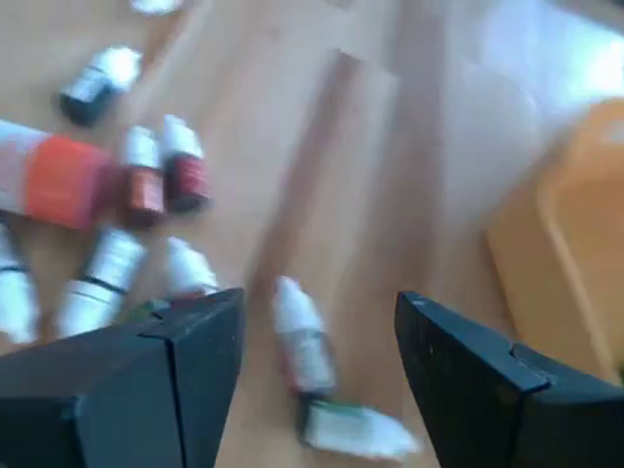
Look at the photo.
Decreasing the gripper's distance from the white cap seen at (1,291) requires a lateral move to the left.
To avoid the bottle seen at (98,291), the gripper should sidestep right.
